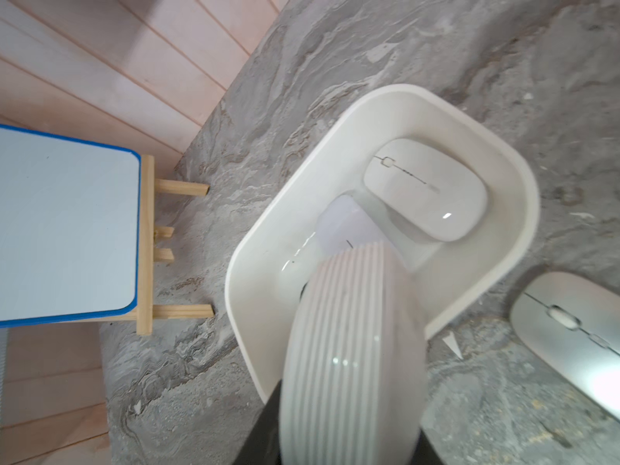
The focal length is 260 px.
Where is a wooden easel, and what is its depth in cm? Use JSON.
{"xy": [145, 312], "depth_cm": 28.8}
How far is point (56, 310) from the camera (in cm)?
26.0
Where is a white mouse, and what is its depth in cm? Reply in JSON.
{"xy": [427, 186], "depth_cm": 20.1}
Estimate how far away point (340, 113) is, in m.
0.299
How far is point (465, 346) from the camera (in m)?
0.199
